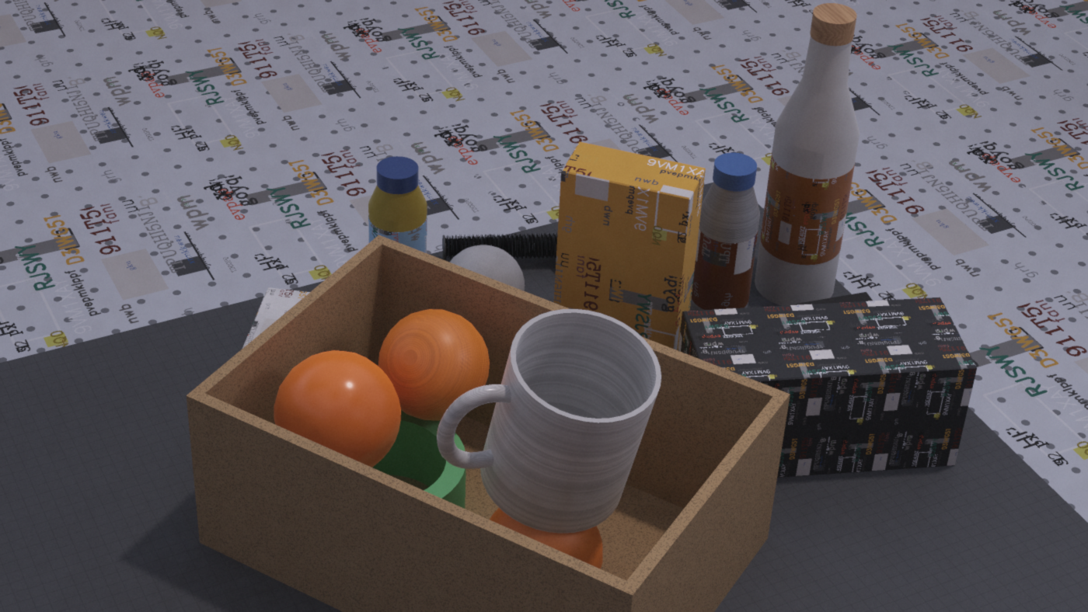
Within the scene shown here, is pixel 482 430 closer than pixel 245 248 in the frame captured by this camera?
Yes

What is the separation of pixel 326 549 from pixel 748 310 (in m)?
0.333

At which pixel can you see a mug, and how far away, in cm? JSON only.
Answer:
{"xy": [550, 444], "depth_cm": 106.0}

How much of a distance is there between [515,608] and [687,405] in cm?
19.3

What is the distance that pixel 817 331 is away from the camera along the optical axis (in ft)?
4.126

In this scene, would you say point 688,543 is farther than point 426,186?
No

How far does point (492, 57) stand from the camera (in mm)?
3009

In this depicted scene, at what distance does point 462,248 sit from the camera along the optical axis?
1431 mm

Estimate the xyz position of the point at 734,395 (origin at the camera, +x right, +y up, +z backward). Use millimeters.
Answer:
(116, -55, -1164)

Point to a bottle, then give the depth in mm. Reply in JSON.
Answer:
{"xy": [727, 236], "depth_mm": 1346}

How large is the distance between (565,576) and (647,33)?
2.149m

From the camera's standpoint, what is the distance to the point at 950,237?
266.0 cm

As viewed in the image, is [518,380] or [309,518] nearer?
[518,380]

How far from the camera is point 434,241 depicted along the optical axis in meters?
2.600

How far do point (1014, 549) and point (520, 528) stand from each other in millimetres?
334

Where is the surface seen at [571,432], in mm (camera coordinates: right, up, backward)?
(15, -70, -1050)

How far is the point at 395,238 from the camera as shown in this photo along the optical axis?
137.4 cm

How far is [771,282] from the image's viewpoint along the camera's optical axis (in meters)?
1.417

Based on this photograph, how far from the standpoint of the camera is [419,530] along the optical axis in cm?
107.6
